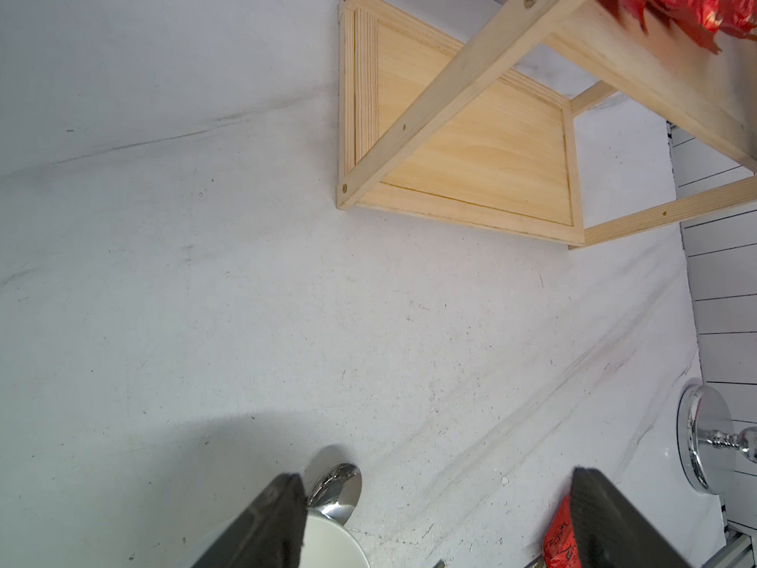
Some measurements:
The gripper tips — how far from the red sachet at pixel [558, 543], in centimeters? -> approx. 34.8 centimeters
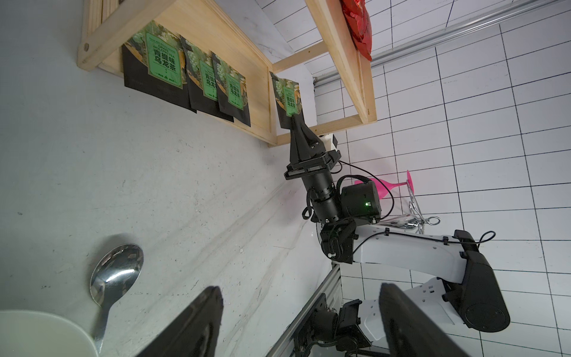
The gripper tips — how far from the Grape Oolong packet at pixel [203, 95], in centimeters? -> approx. 27.4 centimeters
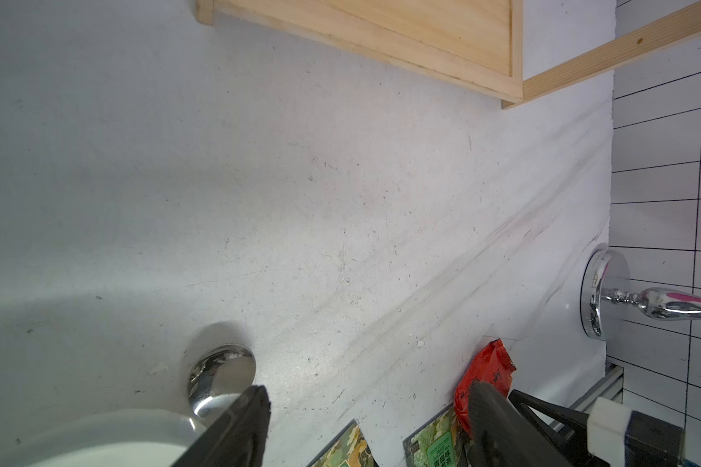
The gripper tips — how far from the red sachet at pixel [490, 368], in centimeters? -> approx. 25.1 centimeters
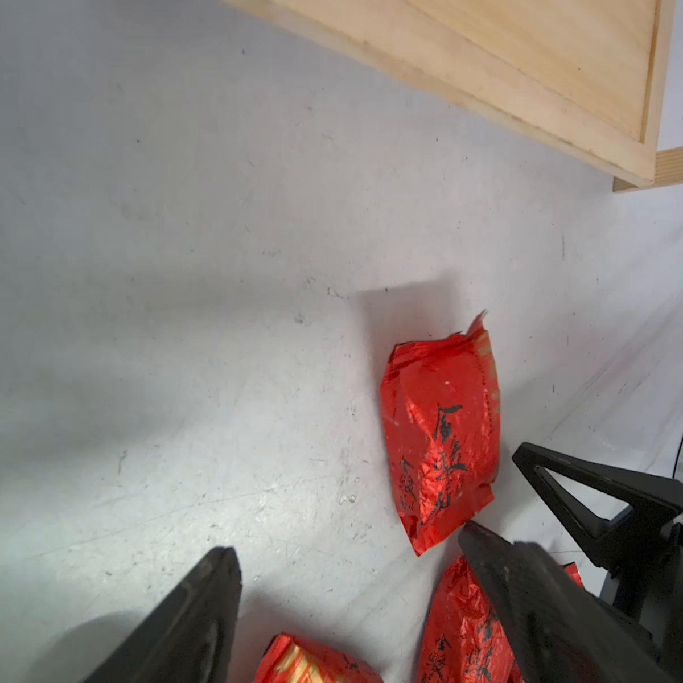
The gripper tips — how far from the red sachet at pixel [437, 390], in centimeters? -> approx. 7.6 centimeters
